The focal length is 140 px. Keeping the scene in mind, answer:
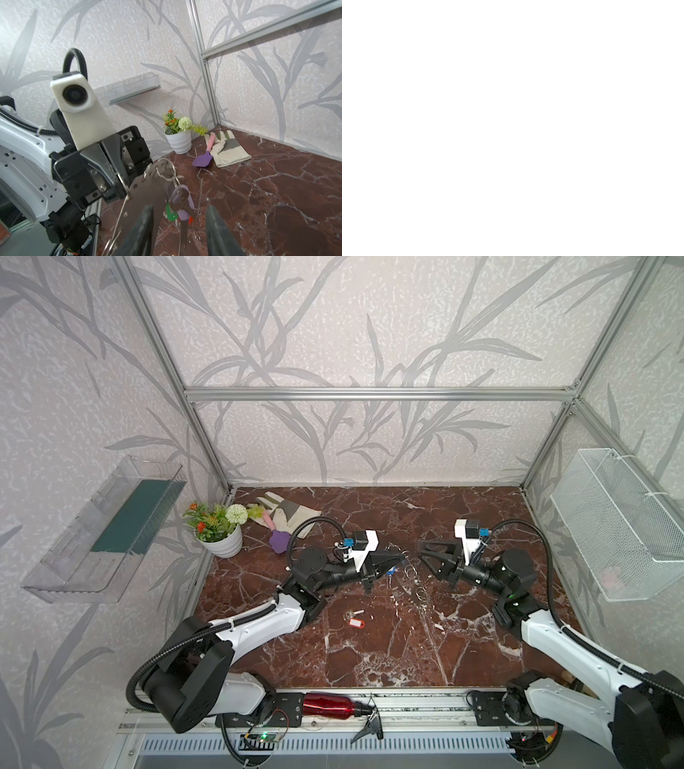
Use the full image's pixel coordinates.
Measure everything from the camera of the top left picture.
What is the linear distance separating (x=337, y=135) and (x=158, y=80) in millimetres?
651

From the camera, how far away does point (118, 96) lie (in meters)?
0.66

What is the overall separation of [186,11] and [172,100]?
0.43m

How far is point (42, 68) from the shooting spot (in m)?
0.60

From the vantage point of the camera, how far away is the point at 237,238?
0.32 m

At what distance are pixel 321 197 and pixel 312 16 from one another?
16.38 inches

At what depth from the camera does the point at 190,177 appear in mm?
558

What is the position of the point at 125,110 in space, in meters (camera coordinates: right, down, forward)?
(-0.227, -0.083, 0.740)

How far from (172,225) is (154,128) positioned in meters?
0.49

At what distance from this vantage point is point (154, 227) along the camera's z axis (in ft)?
0.32

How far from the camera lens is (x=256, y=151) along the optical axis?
55.3cm

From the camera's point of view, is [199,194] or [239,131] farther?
[239,131]

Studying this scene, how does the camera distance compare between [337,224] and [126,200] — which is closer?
[126,200]

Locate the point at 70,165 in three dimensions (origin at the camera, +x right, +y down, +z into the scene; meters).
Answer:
(-0.110, 0.039, 0.164)

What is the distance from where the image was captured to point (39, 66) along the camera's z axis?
596 millimetres

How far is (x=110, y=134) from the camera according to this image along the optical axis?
0.20m

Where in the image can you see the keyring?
(184,212)
